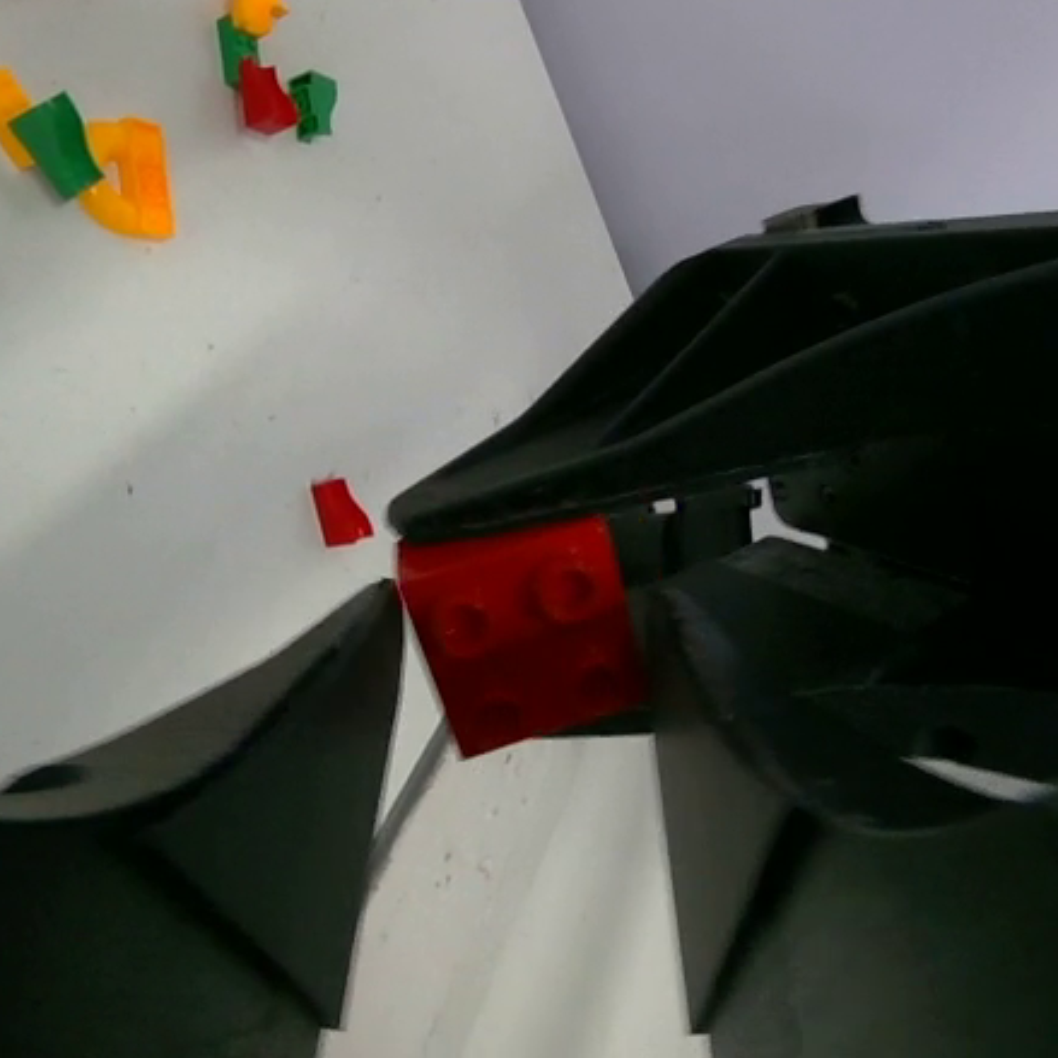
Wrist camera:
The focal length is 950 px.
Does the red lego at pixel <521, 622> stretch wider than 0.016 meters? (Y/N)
Y.

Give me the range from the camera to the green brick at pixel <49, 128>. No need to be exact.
0.33 meters.

